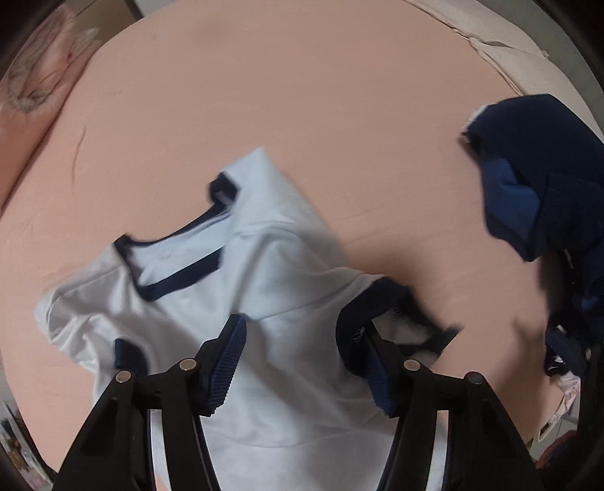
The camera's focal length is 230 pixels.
Between the white T-shirt @ (272, 272) and the pink bed sheet @ (302, 94), the more distant from the lens is the pink bed sheet.
A string stretched from the pink bed sheet @ (302, 94) to the white T-shirt @ (272, 272) would measure 20.0 centimeters.
The camera is separated from the navy cuff @ (378, 298) by 11.4 centimeters.
Between point (361, 164) and point (319, 360), the one more in the foreground is point (319, 360).
